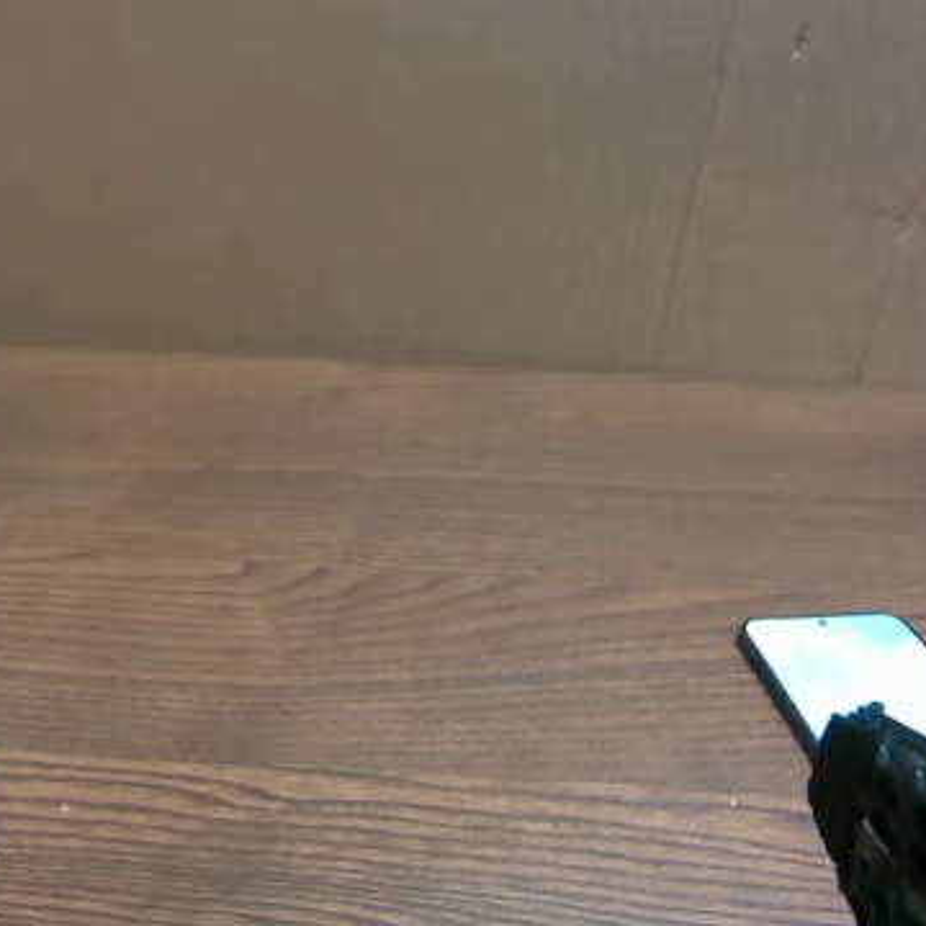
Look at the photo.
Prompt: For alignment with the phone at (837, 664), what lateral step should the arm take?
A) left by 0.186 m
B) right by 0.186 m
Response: B

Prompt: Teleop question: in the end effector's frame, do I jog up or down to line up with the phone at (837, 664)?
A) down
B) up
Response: A

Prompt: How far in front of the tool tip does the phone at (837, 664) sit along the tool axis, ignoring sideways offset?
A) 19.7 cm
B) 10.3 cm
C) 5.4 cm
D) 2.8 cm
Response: A

